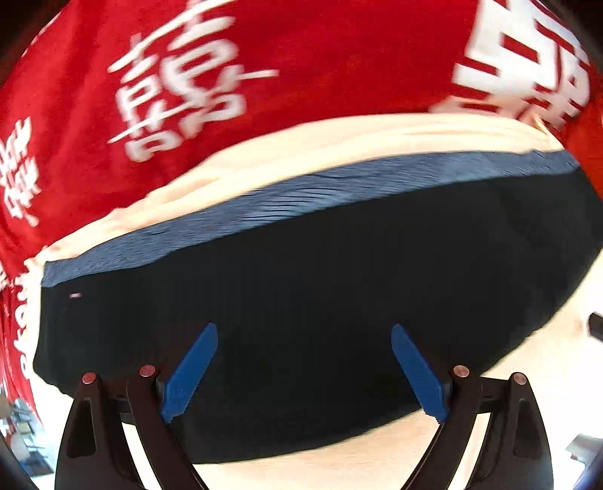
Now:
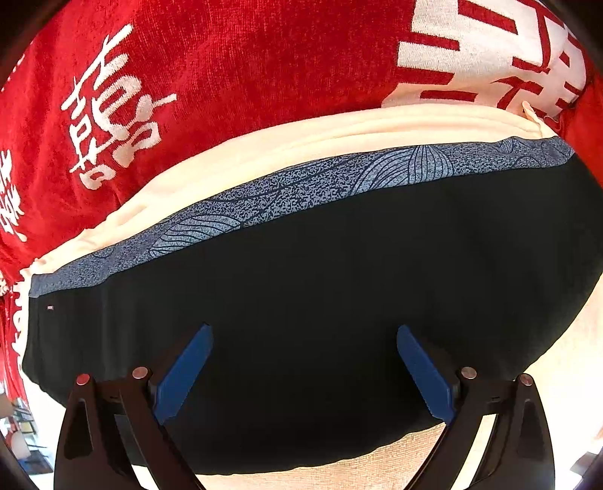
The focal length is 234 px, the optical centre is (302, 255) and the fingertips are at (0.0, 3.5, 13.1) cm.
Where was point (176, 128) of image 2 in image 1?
[262, 104]
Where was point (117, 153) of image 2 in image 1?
[189, 121]
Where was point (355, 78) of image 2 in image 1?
[419, 87]
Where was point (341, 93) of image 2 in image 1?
[405, 97]
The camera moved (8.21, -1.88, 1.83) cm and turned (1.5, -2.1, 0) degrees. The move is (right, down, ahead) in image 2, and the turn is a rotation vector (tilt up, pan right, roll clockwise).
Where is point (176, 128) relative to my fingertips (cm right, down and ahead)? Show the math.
Same point in image 1: (262, 104)
Lens distortion: too large to triangulate
Depth ≈ 16.4 cm
Right of the camera ≈ -11.3 cm
Down from the camera ≈ -11.4 cm
From the fingertips = (right, down, depth) - fingertips = (-11.3, -11.4, 16.4) - (0.0, 3.5, 13.1) = (-11.3, -14.9, 3.3) cm
Between the fingers? no
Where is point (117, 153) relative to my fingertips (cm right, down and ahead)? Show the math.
Same point in image 1: (189, 121)
Lens distortion: too large to triangulate
Depth ≈ 16.2 cm
Right of the camera ≈ -18.7 cm
Down from the camera ≈ -10.2 cm
From the fingertips = (right, down, depth) - fingertips = (-18.7, -10.2, 16.2) - (0.0, 3.5, 13.1) = (-18.7, -13.7, 3.1) cm
Between the fingers? no
